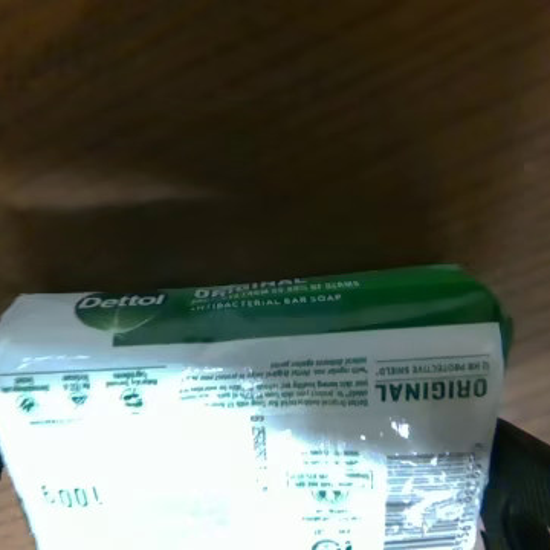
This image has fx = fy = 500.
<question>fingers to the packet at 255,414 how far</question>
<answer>0.019 meters.</answer>
